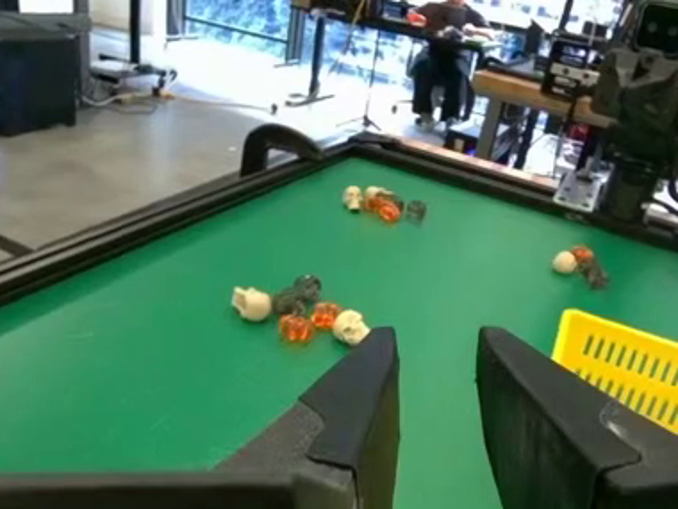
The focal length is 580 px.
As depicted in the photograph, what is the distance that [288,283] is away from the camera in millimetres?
456

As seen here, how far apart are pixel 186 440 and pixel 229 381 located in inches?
2.02

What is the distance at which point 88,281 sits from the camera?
0.417 metres

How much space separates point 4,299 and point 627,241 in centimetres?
61.9

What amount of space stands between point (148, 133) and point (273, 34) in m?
1.710

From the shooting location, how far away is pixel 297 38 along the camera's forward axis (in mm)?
4422

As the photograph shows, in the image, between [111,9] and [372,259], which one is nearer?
[372,259]

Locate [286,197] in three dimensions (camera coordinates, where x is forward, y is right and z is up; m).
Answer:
(0.623, -0.055, 0.061)

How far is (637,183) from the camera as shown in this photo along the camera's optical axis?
66.5 cm

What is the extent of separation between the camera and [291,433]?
67mm

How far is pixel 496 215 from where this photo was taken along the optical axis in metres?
0.672

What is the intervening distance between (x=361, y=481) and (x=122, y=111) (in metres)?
3.765

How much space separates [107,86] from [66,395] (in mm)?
3726

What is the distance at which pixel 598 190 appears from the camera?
763 mm

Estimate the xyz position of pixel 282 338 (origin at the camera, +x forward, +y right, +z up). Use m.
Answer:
(0.389, -0.036, -0.056)

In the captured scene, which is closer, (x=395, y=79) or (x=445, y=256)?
(x=445, y=256)

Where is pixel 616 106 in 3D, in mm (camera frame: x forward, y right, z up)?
(541, 270, 144)

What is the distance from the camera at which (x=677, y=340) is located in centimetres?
46.6

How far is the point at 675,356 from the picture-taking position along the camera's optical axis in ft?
1.117

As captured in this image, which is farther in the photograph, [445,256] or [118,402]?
[445,256]

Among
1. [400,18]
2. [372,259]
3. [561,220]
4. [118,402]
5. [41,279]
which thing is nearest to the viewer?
[118,402]

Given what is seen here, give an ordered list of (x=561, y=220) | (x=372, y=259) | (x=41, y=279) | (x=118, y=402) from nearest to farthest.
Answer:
1. (x=118, y=402)
2. (x=41, y=279)
3. (x=372, y=259)
4. (x=561, y=220)

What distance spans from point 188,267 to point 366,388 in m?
0.395
